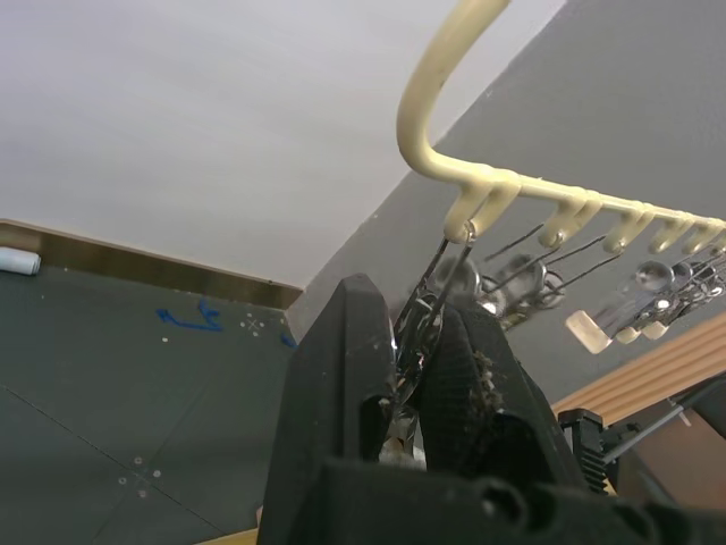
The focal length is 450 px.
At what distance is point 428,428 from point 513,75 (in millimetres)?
960

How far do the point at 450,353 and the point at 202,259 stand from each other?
101.7 cm

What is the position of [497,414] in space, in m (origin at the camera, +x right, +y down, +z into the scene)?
(0.019, 0.020, 0.063)

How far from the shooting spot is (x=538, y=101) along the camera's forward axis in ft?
2.832

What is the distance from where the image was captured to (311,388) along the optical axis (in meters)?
0.066

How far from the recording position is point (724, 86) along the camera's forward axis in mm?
680

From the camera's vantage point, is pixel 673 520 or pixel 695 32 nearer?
pixel 673 520

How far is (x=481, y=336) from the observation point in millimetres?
76

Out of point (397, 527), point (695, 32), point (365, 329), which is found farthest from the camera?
point (695, 32)

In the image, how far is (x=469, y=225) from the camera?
0.270ft

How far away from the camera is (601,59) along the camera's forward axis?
2.599 feet

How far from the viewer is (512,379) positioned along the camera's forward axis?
6.9 cm

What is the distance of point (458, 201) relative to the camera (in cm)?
8.5

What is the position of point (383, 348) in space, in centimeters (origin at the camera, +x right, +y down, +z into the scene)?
(0.3, 1.2, 7.1)

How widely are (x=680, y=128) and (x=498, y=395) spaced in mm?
867

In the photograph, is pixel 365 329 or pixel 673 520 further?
pixel 365 329

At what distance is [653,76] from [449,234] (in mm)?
873

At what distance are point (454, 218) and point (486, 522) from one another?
0.053m

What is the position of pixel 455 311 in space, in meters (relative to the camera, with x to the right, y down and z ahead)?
(0.017, 0.007, 0.081)

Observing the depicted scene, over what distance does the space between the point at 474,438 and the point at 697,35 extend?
2.993 ft

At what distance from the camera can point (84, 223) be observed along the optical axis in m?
0.833

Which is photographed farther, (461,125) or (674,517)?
(461,125)

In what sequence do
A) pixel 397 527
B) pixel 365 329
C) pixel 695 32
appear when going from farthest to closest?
pixel 695 32, pixel 365 329, pixel 397 527
